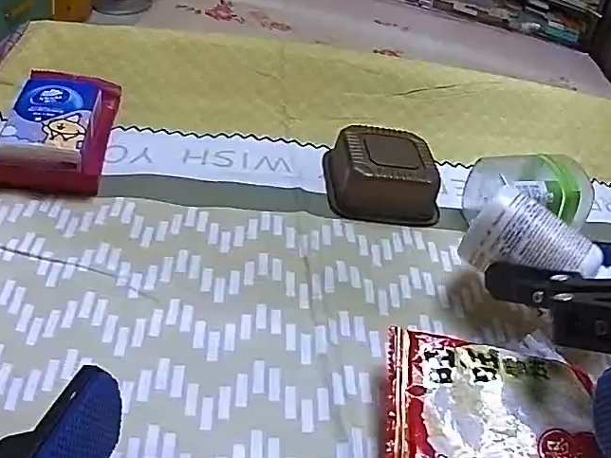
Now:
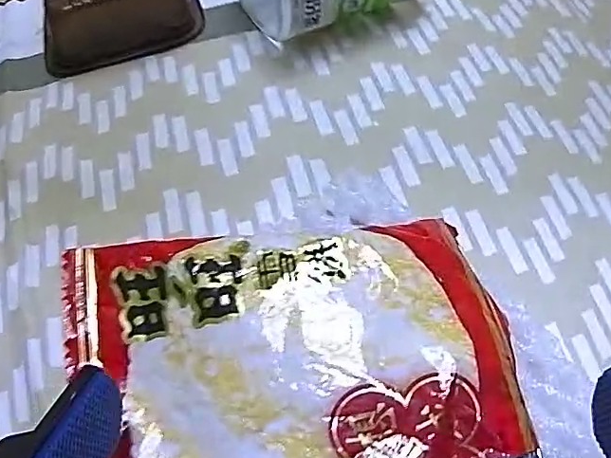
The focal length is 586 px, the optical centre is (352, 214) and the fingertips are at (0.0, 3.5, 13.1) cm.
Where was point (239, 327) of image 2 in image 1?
[497, 390]
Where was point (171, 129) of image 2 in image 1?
[422, 279]
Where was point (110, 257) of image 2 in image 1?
[418, 337]
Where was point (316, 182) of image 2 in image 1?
[509, 335]
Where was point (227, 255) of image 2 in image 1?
[488, 353]
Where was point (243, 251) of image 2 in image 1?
[496, 354]
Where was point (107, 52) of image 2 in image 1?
[377, 213]
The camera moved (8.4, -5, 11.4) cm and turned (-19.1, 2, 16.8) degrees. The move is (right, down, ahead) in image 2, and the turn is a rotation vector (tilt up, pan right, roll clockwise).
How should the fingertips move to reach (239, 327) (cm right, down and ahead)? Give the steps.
In image 1: (497, 390)
Lens distortion: too large to triangulate
Estimated depth ≈ 12.8 cm
Right of the camera = (x − centre x) × depth / focal length = (239 − 352) × 12.8 / 586 = -2.5 cm
Down from the camera = (y − centre y) × depth / focal length = (327 − 214) × 12.8 / 586 = 2.5 cm
From the fingertips = (right, down, depth) − fingertips = (-2.5, 2.5, 12.8) − (0.0, 3.5, 13.1) = (-2.5, -1.0, -0.3) cm
If I closed now, would that point be between the fingertips? maybe
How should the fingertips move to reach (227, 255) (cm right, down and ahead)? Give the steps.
In image 1: (488, 353)
Lens distortion: small
Without the rotation = (488, 353) rotated by (19.1, -2, -16.8) degrees = (471, 116)
Parallax in x = 471 − 227 = 244 px
Pixels from centre = 471 − 352 = 119 px
Depth = (focal length × move right − pixels from centre × move ahead) / parallax = (586 × 8.4 − 119 × 11.4) / 244 = (4922.4 − 1356.6) / 244 = 3565.8 / 244 = 14.6 cm
Right of the camera = (x − centre x) × depth / focal length = (227 − 352) × 14.6 / 586 = -3.1 cm
Down from the camera = (y − centre y) × depth / focal length = (255 − 214) × 14.6 / 586 = 1.0 cm
From the fingertips = (right, down, depth) − fingertips = (-3.1, 1.0, 14.6) − (0.0, 3.5, 13.1) = (-3.1, -2.5, 1.5) cm
If I closed now, would that point be between the fingertips? no
